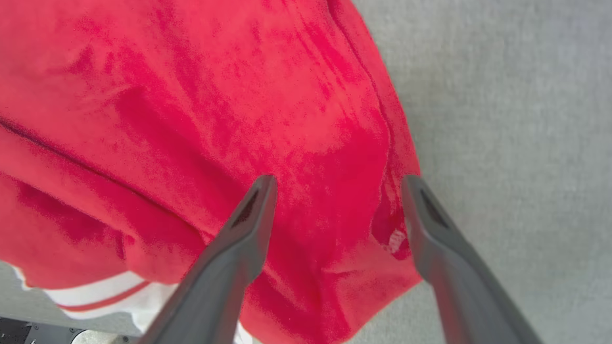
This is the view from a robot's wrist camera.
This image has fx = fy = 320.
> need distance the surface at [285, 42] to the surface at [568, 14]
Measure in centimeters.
about 11.4 cm
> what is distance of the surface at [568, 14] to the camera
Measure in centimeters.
about 11.6 cm
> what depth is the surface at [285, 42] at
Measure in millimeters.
about 127 mm
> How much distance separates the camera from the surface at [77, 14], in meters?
about 0.135 m
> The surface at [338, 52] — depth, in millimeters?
about 123 mm
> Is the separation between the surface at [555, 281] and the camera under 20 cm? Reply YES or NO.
YES
